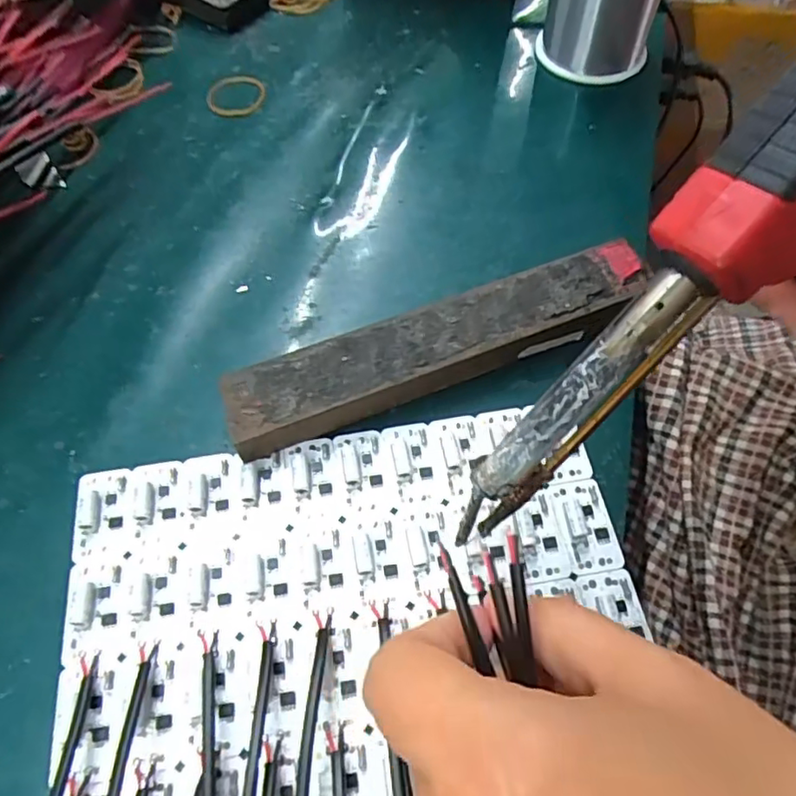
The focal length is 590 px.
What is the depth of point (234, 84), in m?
0.35
